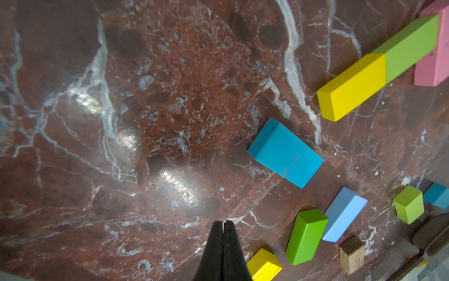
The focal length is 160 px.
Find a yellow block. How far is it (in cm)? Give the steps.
Position in the image: (349, 89)
Edge pixels: (343, 71), (364, 100)
Size in the image = √((364 − 343)² + (100 − 71)²) = 36 px
Real size ≈ 2.8 cm
Distance = focal length × real size / size in the image = 160 × 2.8 / 36 = 12.4 cm
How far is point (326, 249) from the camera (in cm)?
22.2
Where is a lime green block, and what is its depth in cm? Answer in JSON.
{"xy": [406, 48], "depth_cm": 11.7}
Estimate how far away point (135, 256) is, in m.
0.127
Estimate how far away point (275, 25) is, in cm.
9.6
